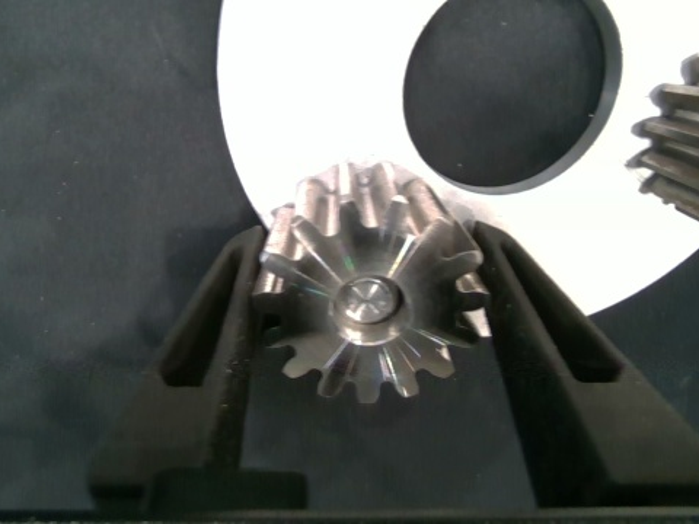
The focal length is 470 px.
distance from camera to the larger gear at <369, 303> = 10.3 centimeters
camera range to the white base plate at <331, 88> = 11.3 centimeters
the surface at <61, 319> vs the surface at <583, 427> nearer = the surface at <583, 427>
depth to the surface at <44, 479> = 17.9 centimeters
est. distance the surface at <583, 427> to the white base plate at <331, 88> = 8.7 centimeters
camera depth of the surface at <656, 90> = 11.2 centimeters
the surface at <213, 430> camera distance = 6.9 centimeters
